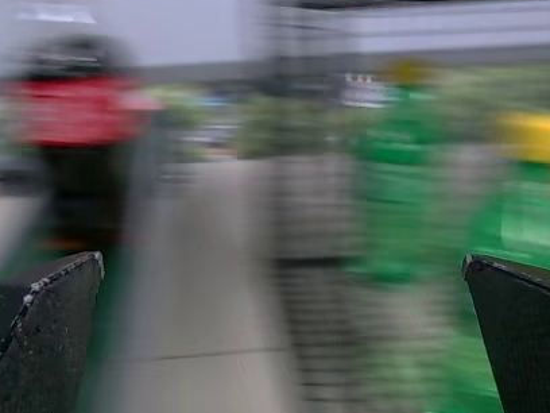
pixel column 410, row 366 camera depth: 315 mm.
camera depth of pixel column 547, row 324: 77 mm.
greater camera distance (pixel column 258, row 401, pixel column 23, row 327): Pixel column 258, row 401.
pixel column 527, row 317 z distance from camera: 82 mm.
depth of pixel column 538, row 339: 79 mm.
